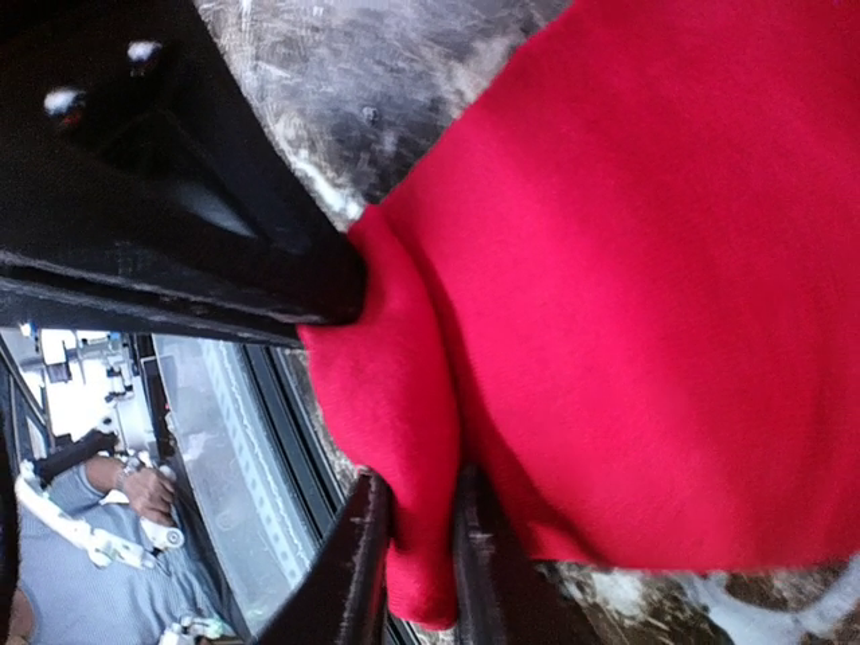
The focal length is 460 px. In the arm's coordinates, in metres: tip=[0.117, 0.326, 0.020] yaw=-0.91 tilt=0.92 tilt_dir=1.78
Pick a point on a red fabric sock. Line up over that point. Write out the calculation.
Red fabric sock: pixel (610, 319)
Where the gripper would land: (422, 487)
Gap right in the image ≈ 0.026 m
Gap up in the image ≈ 0.035 m
Image right, in the arm's axes = (cos(yaw), sin(yaw)) = (cos(-0.91), sin(-0.91)) = (0.614, -0.790)
Image up, in the arm's axes = (-sin(yaw), cos(yaw)) = (0.790, 0.614)
Move = gap right · image right + gap up · image up = 0.026 · (0.614, -0.790) + 0.035 · (0.790, 0.614) = (0.044, 0.001) m
Goal = tip + move = (0.117, 0.326) + (0.044, 0.001) = (0.161, 0.327) m
Distance to move = √(0.044² + 0.001²) = 0.044 m
Lined up before the move (within 0.02 m)? 0.044 ≥ 0.02, so no
